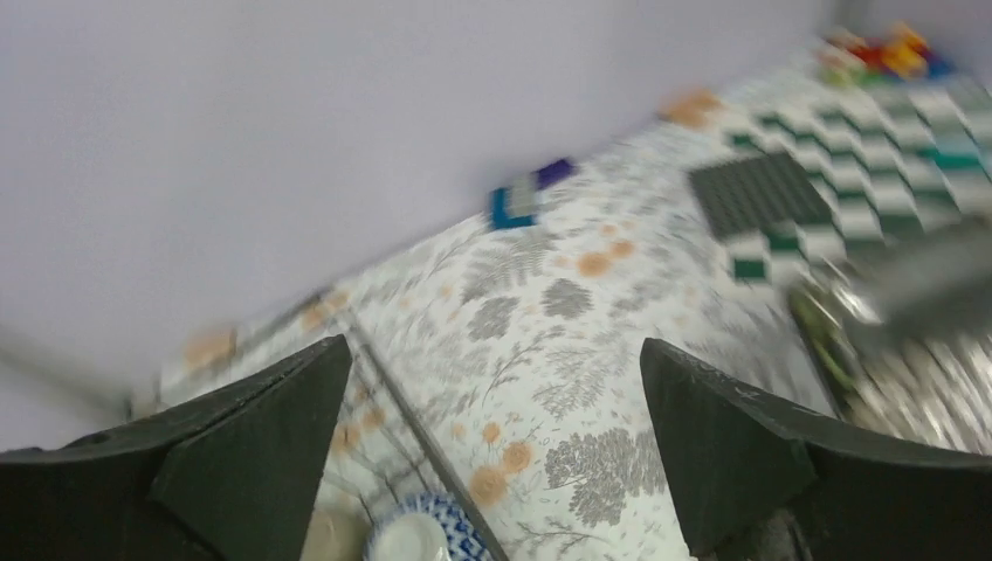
[INFO] the patterned bowl @ (435, 505) offset from gripper (L/R): Left 0.052 m.
[INFO] approach-axis distance from the jaw tips to the patterned bowl @ (435, 505): 0.050 m.
